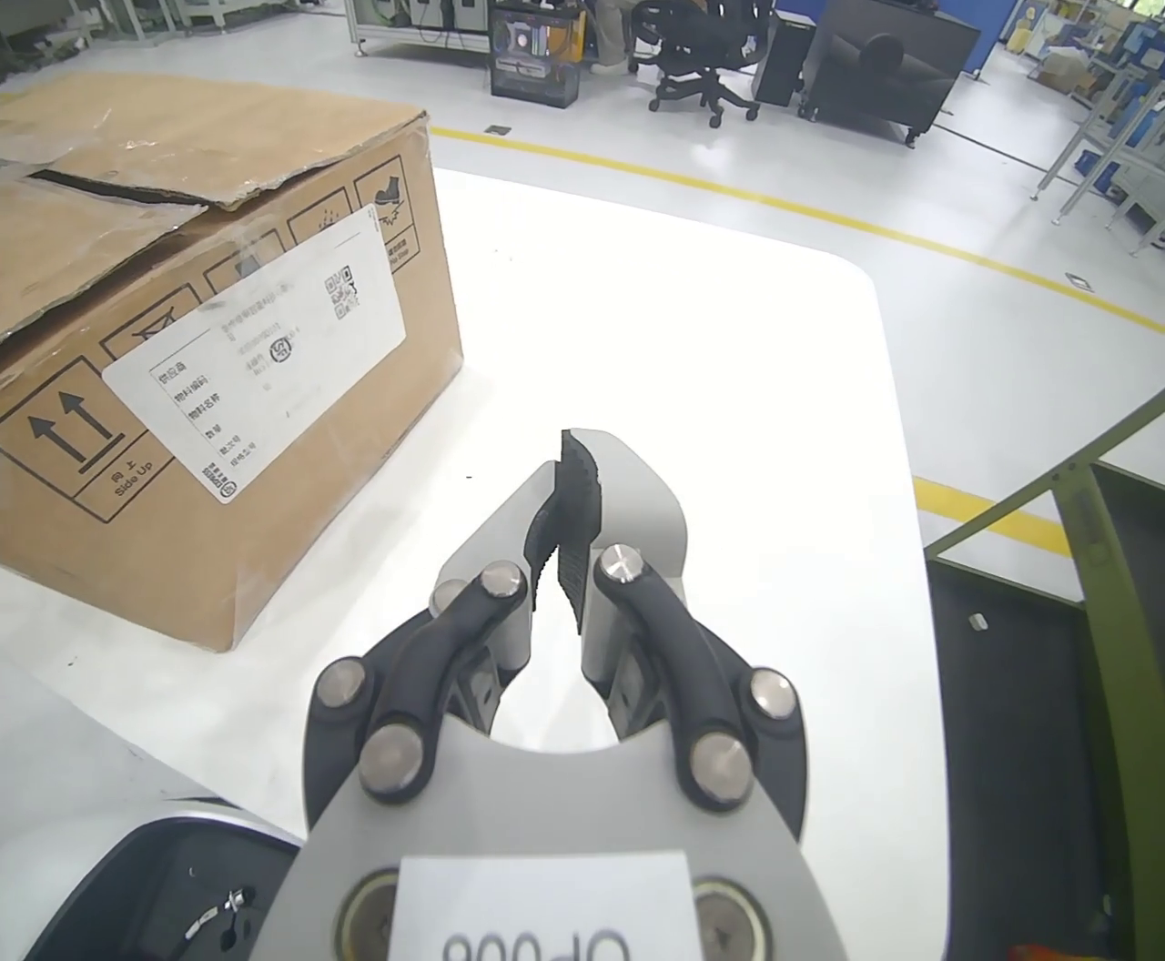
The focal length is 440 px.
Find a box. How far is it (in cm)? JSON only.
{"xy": [228, 318], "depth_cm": 15.7}
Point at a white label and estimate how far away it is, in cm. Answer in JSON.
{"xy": [237, 379], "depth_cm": 16.8}
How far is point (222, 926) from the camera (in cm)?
40.7
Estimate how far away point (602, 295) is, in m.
0.40
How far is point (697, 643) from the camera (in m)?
0.07
